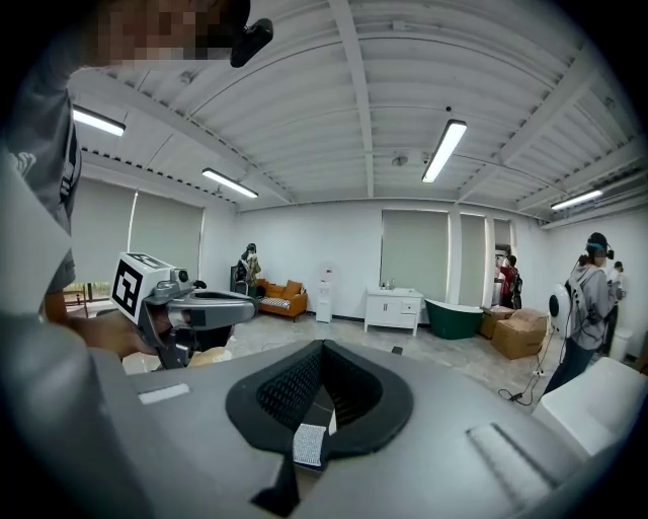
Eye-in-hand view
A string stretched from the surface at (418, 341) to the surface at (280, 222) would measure 4006 mm.
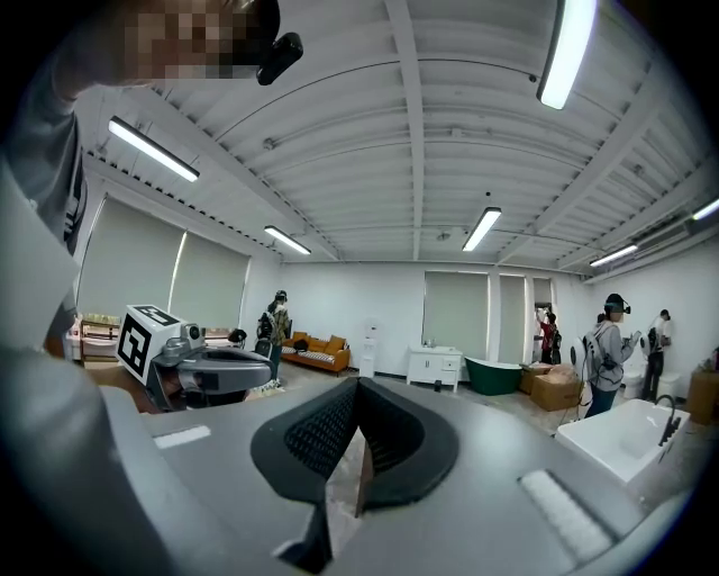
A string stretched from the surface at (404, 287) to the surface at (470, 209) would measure 2243 mm.
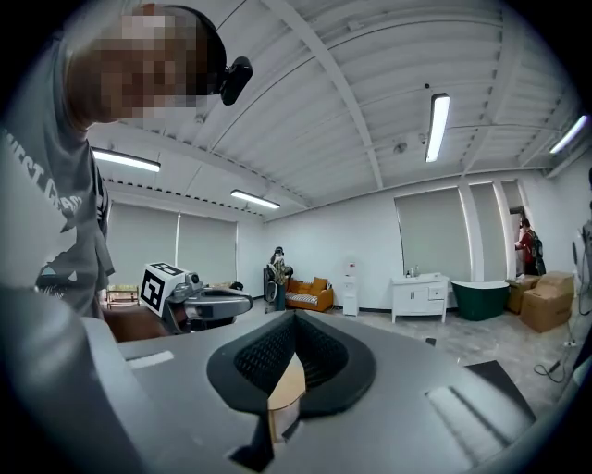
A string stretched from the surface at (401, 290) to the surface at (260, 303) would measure 3624 mm.
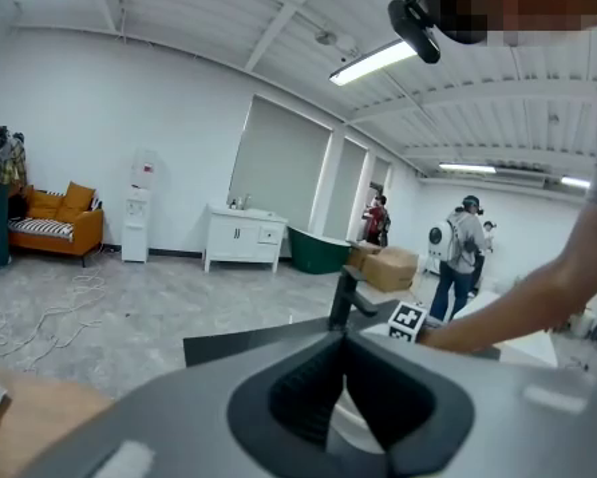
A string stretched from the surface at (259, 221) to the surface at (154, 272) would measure 1409 mm.
